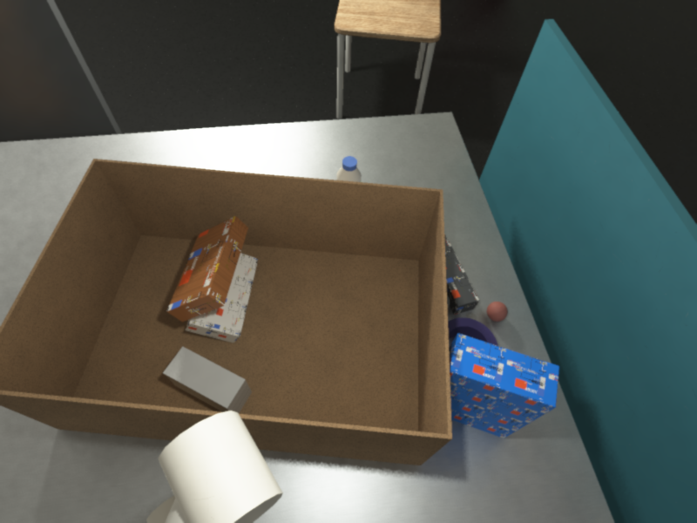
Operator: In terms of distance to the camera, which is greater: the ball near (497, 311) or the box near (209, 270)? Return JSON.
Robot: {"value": "ball"}
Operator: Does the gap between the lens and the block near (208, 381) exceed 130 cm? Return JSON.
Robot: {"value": false}
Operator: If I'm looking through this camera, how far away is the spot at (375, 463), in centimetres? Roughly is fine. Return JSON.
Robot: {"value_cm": 72}
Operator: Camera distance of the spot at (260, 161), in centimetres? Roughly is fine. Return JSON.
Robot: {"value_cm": 107}
